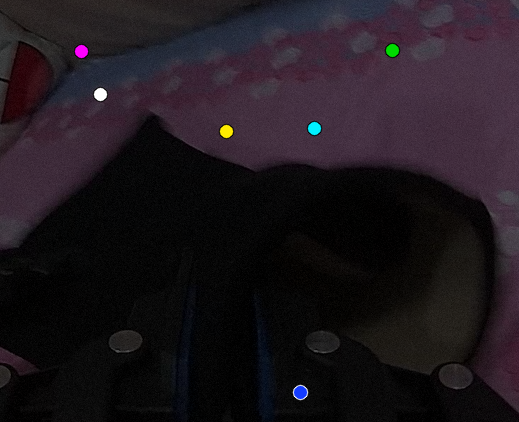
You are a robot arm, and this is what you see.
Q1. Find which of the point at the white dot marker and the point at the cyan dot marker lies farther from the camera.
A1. The point at the white dot marker.

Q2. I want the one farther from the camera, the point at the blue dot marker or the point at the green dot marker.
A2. The point at the green dot marker.

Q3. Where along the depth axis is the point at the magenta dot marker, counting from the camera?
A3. 83.8 cm.

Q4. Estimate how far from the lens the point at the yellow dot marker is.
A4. 48.9 cm.

